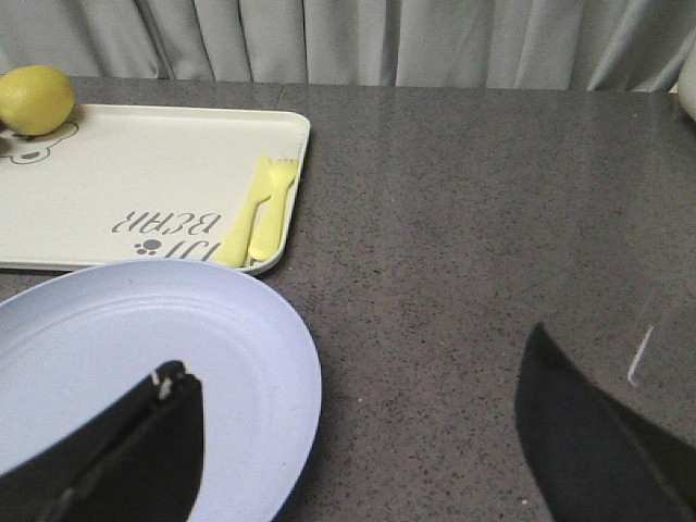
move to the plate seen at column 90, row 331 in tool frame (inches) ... left by 7, then down by 4, then forward by 8
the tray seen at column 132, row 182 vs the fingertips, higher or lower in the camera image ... higher
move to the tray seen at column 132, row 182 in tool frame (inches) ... left by 8, then down by 2, then forward by 15
